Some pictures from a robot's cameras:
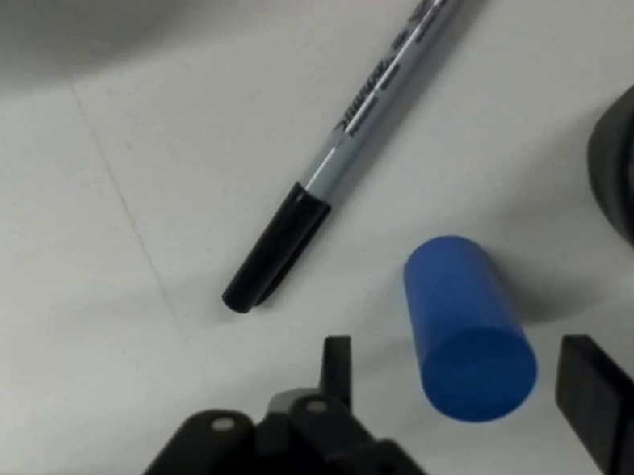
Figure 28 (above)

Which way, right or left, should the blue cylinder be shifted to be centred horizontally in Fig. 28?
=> left
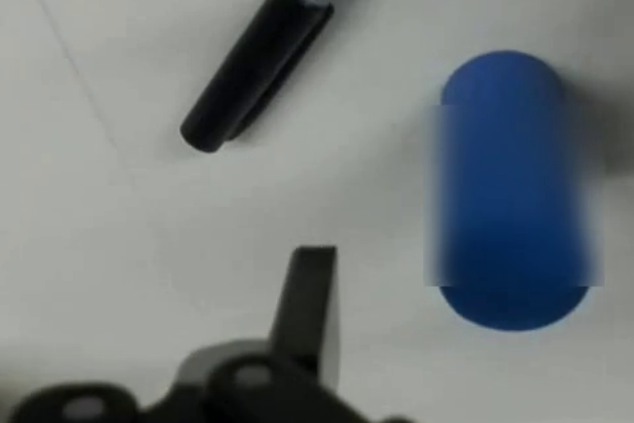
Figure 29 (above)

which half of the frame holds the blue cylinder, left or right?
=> right
